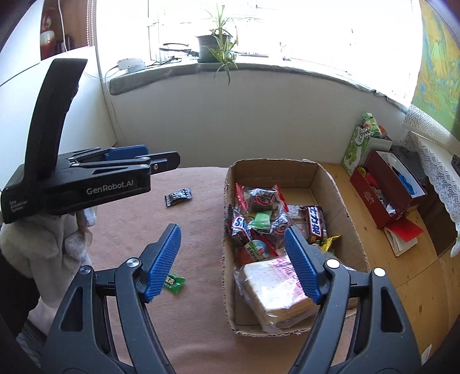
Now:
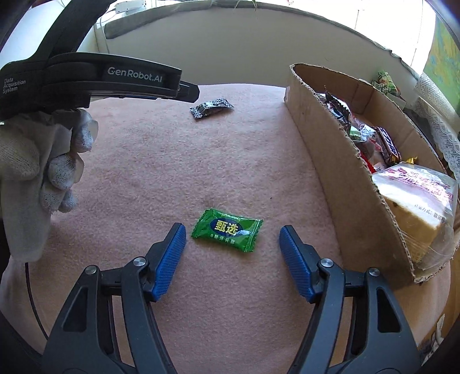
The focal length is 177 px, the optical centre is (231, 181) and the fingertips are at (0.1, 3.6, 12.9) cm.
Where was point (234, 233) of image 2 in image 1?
[171, 283]
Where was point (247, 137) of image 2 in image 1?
[194, 224]
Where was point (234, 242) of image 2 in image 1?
[170, 287]
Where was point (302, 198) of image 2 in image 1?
[216, 269]
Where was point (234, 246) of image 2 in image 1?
[170, 289]
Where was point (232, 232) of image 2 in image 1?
[171, 283]
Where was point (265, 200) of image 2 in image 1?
[193, 268]
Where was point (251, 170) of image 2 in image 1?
[190, 249]
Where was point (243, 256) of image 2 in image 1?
[175, 295]
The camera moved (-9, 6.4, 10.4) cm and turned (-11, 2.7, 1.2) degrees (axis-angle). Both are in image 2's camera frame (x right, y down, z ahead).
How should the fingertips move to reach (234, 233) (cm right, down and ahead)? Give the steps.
In image 1: (171, 283)
Lens distortion: too large to triangulate
Estimated depth ~ 11.5 cm
Right of the camera = (x - centre x) * depth / focal length = (234 - 231) * 11.5 / 177 = 0.2 cm
Down from the camera = (y - centre y) * depth / focal length = (233 - 181) * 11.5 / 177 = 3.4 cm
From the fingertips = (right, down, depth) - fingertips = (0.2, 3.4, 11.5) - (0.1, 3.6, 12.9) = (0.1, -0.2, -1.4) cm
Between the fingers? yes
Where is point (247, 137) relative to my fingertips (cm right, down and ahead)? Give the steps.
In image 1: (194, 224)
Lens distortion: small
Without the rotation = (194, 224) rotated by (11, -2.7, -1.2) degrees = (187, 190)
Disparity in x = 187 - 247 = -60 px
Pixels from centre = 187 - 231 = -44 px
Depth = (focal length * move right - pixels from centre * move ahead) / disparity = (177 * (-9) - (-44) * 10.4) / (-60) = (-1593 - (-457.6)) / (-60) = -1135.4 / (-60) = 18.9 cm
Right of the camera ~ 1.8 cm
Down from the camera ~ -4.8 cm
From the fingertips = (right, down, depth) - fingertips = (1.8, -4.8, 18.9) - (0.1, 3.6, 12.9) = (1.7, -8.4, 6.0) cm
Between the fingers? no
